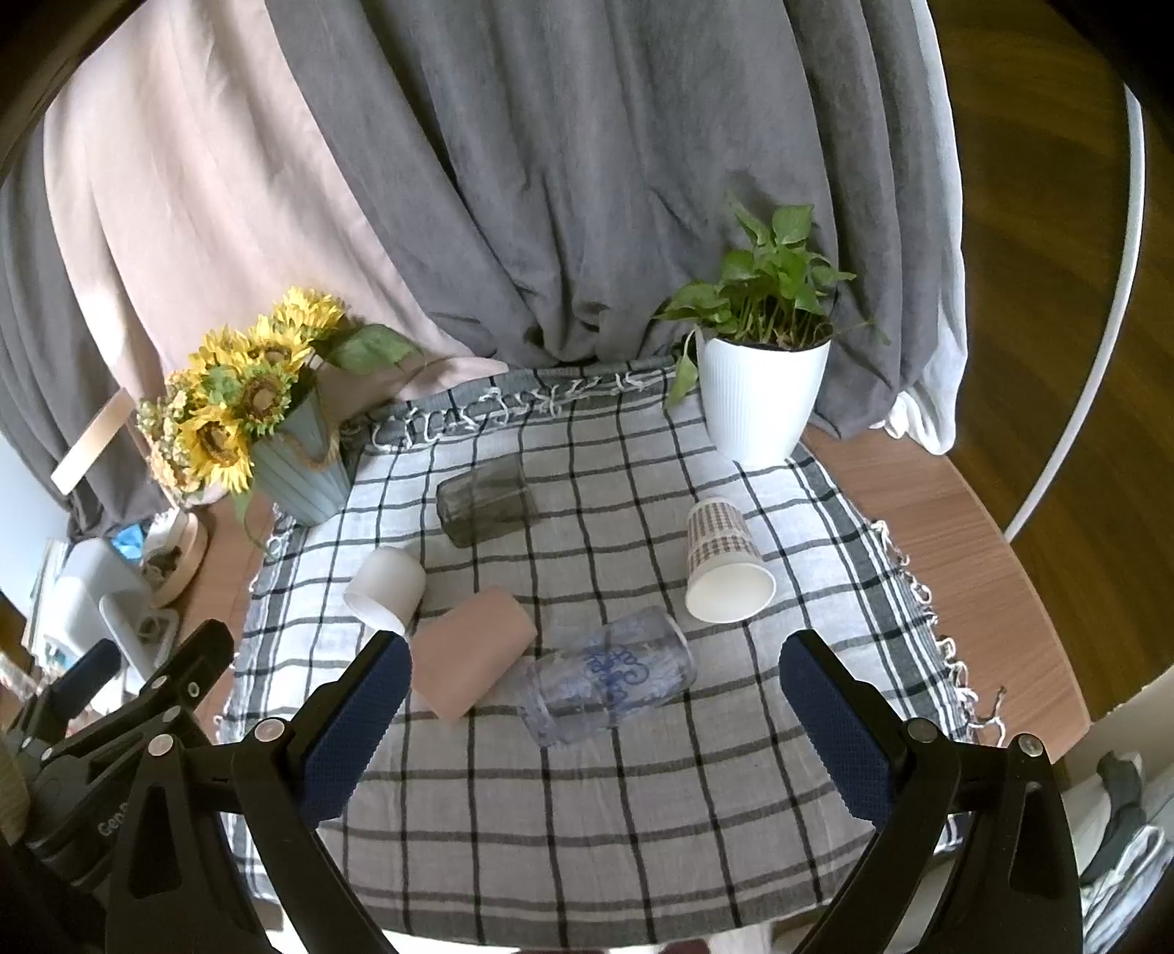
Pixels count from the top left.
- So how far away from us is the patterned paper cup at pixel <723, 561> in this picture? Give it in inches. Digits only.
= 13.0
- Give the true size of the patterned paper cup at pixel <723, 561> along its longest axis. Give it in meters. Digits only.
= 0.102
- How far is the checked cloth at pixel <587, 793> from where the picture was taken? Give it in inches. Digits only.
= 11.2
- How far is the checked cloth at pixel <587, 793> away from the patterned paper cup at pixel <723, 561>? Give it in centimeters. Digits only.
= 20.3
